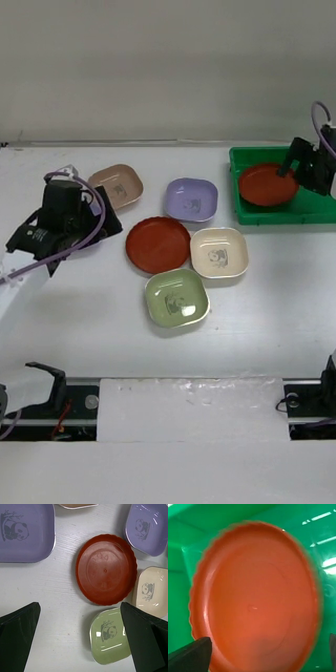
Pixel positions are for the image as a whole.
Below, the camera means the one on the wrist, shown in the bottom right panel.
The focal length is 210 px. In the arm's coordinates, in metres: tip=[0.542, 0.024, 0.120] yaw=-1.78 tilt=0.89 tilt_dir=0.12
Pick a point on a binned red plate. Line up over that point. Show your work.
Binned red plate: at (255, 606)
Going straight down, the gripper lands at: (297, 628)
Gap right in the image ≈ -0.049 m
Gap up in the image ≈ 0.022 m
Image right, in the arm's axes = (cos(yaw), sin(yaw)) = (cos(-1.78), sin(-1.78)) = (-0.208, -0.978)
Image up, in the arm's axes = (-sin(yaw), cos(yaw)) = (0.978, -0.208)
Move = gap right × image right + gap up × image up = -0.049 × (-0.208, -0.978) + 0.022 × (0.978, -0.208) = (0.032, 0.043) m
New position = tip + move = (0.542, 0.024) + (0.032, 0.043) = (0.574, 0.067) m
Length of the move = √(0.032² + 0.043²) = 0.054 m
Already lined up (within 0.02 m)? 0.054 ≥ 0.02, so no
